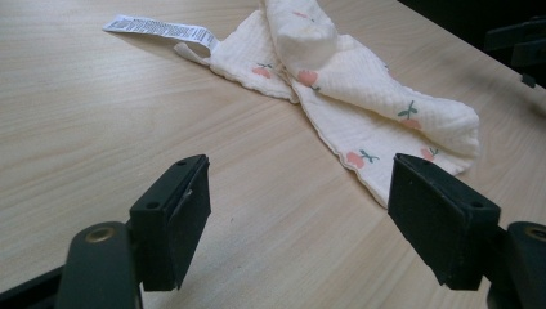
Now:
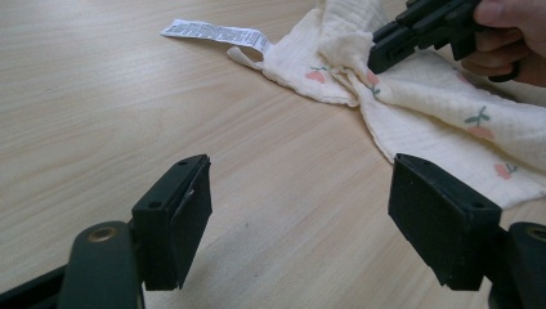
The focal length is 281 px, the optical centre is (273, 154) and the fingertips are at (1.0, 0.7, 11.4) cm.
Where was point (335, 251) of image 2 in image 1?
[313, 247]
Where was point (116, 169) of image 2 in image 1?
[108, 161]
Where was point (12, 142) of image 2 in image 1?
[4, 129]
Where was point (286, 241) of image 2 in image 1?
[268, 236]
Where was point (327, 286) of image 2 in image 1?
[305, 278]
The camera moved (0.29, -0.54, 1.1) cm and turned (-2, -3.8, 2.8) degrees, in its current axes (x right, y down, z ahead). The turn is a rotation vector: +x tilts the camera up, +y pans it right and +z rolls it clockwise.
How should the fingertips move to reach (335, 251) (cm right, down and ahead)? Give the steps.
In image 1: (313, 247)
Lens distortion: small
Corrected for the turn = (313, 247) rotated by (2, 3.8, -2.8) degrees = (336, 235)
Parallax in y = 235 - 251 = -16 px
Pixels from centre = 235 - 154 = 81 px
Depth = (focal length * move down - pixels from centre * move ahead) / parallax = (281 * (-0.54) - 81 * 1.1) / (-16) = (-151.74 - 89.1) / (-16) = -240.84 / (-16) = 15.1 cm
Right of the camera = (x - centre x) * depth / focal length = (335 - 273) * 15.1 / 281 = 3.3 cm
Down from the camera = (y - centre y) * depth / focal length = (251 - 154) * 15.1 / 281 = 5.2 cm
Offset = (right, down, depth) - fingertips = (3.3, 5.2, 15.1) - (1.0, 0.7, 11.4) = (2.3, 4.5, 3.7) cm
If I closed now, would that point be between the fingertips? no
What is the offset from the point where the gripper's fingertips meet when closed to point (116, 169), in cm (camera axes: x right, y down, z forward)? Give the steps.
In image 1: (108, 161)
Lens distortion: small
Corrected for the turn = (108, 161) rotated by (2, 3.8, -2.8) degrees = (133, 158)
Parallax in x = 133 - 116 = 17 px
Pixels from centre = 133 - 273 = -140 px
Depth = (focal length * move right - pixels from centre * move ahead) / parallax = (281 * 0.29 - (-140) * 1.1) / 17 = (81.49 - (-154)) / 17 = 235.49 / 17 = 13.9 cm
Right of the camera = (x - centre x) * depth / focal length = (116 - 273) * 13.9 / 281 = -7.8 cm
Down from the camera = (y - centre y) * depth / focal length = (169 - 154) * 13.9 / 281 = 0.7 cm
Offset = (right, down, depth) - fingertips = (-7.8, 0.7, 13.9) - (1.0, 0.7, 11.4) = (-8.8, 0.0, 2.5) cm
If I closed now, would that point be between the fingertips? no
